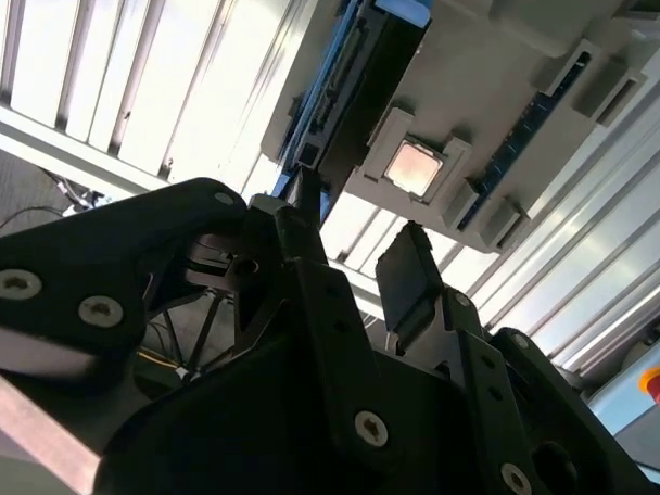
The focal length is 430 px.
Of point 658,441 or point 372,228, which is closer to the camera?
point 372,228

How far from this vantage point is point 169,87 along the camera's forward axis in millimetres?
302

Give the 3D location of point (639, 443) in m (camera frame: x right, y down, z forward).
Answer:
(0.321, 0.203, 0.445)

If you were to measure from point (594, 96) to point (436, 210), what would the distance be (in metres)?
0.126

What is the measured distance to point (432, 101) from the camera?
0.959ft

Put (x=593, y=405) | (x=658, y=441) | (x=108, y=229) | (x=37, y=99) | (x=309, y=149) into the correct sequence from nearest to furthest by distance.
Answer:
(x=108, y=229), (x=309, y=149), (x=37, y=99), (x=593, y=405), (x=658, y=441)

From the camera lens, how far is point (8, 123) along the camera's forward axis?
1.035 ft

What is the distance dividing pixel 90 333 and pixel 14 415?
1.6 centimetres

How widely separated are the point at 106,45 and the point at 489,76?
0.258 metres

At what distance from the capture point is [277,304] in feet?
0.308

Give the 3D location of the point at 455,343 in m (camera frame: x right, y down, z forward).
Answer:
(0.028, 0.022, 0.097)

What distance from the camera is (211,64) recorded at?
0.293 metres

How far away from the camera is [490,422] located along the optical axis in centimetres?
7.7

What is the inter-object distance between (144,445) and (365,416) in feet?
0.103

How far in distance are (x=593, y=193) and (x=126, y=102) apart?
36.1 cm

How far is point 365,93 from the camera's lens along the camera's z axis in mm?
149

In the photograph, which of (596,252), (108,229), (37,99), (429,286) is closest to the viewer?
(108,229)

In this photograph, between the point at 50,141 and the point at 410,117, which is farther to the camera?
the point at 50,141

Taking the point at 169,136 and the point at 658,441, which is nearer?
the point at 169,136

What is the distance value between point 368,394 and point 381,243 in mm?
299

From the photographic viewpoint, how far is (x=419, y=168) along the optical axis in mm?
309

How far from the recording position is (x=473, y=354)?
0.304ft

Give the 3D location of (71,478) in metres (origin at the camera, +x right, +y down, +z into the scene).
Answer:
(-0.037, 0.033, 0.060)
